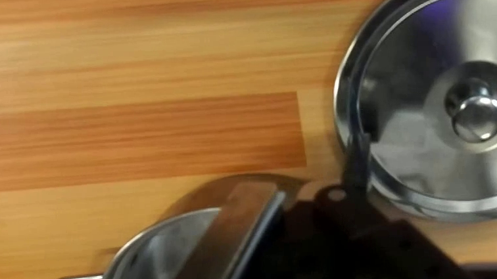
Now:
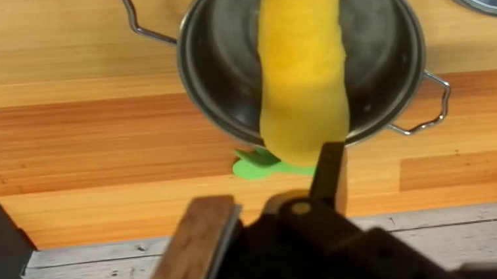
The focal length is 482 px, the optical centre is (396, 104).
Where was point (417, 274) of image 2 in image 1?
on the gripper
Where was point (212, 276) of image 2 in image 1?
on the gripper
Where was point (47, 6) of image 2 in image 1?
out of view
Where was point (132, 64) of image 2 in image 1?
[33, 274]
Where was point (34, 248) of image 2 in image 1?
out of view
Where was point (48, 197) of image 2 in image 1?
out of view
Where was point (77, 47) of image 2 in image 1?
out of view
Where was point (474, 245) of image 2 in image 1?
out of view
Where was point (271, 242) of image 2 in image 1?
on the gripper
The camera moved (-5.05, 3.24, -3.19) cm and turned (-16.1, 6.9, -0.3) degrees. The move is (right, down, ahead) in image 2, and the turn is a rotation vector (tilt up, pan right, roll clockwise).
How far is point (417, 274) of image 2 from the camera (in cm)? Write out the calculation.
Match in image 1: it moves with the camera, so can't triangulate
Depth by eye: about 8.3 cm
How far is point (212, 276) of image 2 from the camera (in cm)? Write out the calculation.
Match in image 1: it moves with the camera, so can't triangulate
Depth by eye: about 8.8 cm
